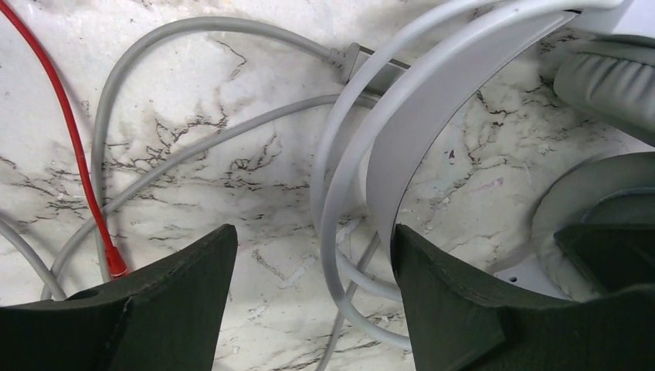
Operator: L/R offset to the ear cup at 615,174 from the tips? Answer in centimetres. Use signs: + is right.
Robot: +16.7
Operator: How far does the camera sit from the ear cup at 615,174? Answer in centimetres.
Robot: 18.5
